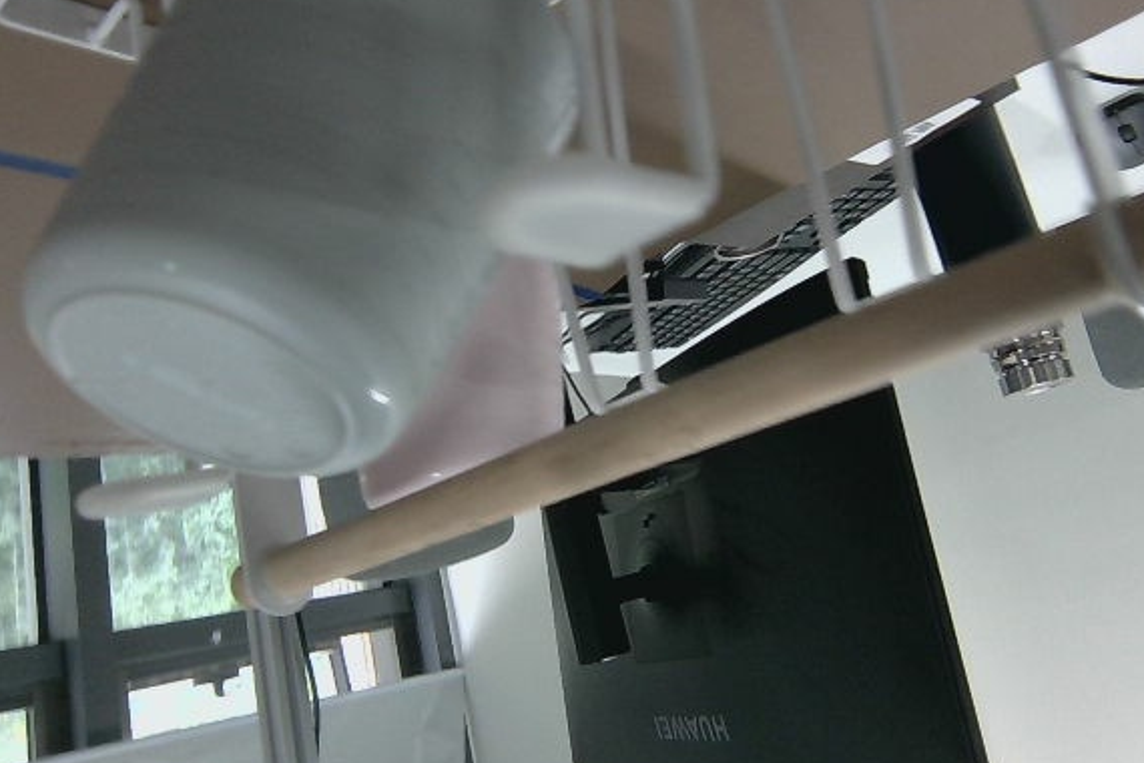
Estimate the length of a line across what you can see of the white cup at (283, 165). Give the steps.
True size ≈ 6.0 cm
Edge pixels: (133, 81), (486, 279)
Size in the image = √((486 - 133)² + (279 - 81)²) = 405 px
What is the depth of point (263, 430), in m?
0.141
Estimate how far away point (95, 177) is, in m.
0.128
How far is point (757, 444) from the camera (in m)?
0.627
